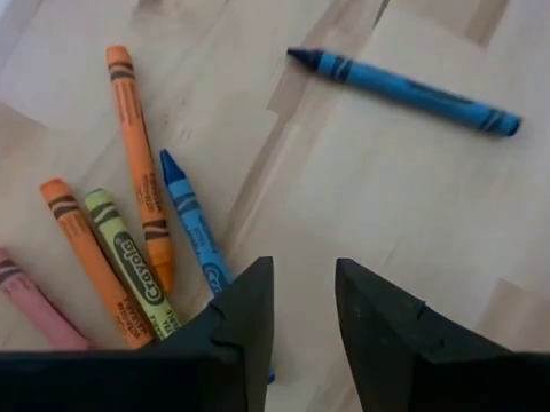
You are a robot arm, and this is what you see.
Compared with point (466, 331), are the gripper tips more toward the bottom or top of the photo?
top
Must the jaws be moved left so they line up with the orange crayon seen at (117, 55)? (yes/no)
yes
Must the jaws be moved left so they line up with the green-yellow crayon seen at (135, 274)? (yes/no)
yes
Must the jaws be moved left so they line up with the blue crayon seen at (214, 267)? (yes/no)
yes
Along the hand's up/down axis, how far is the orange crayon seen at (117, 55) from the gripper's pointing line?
up by 0.062 metres
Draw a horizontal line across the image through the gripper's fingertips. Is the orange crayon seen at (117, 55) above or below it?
above
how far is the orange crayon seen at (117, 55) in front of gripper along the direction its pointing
roughly 0.050 metres
